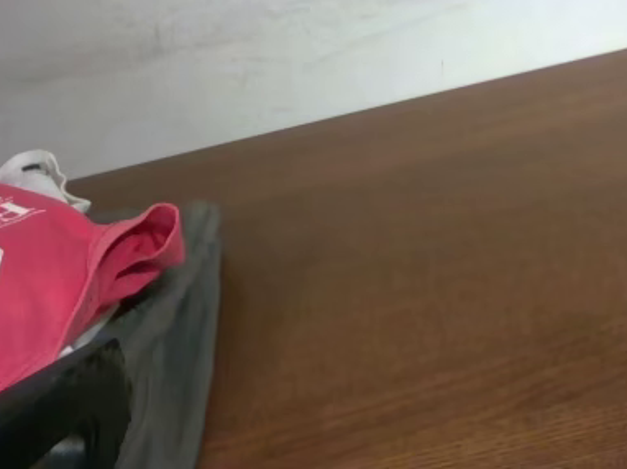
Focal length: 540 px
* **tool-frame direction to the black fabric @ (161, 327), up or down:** down
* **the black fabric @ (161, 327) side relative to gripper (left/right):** left
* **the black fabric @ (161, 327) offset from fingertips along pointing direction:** 17.1 cm
